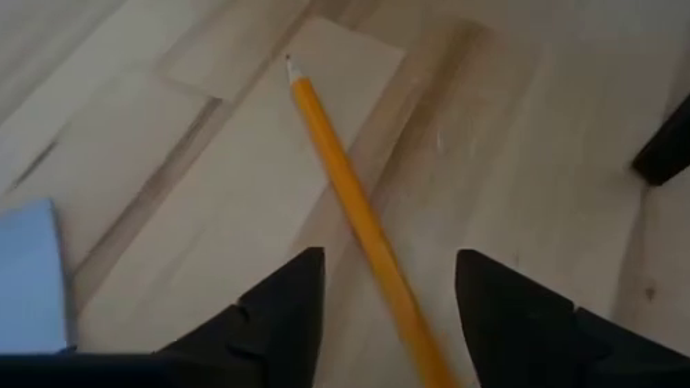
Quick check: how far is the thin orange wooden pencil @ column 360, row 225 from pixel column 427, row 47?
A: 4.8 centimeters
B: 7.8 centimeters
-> B
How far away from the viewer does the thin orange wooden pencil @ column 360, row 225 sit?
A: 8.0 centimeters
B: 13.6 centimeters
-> B
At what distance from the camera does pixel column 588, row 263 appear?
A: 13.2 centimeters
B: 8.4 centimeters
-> A
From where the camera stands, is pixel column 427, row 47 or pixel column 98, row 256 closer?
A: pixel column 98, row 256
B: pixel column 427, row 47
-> A
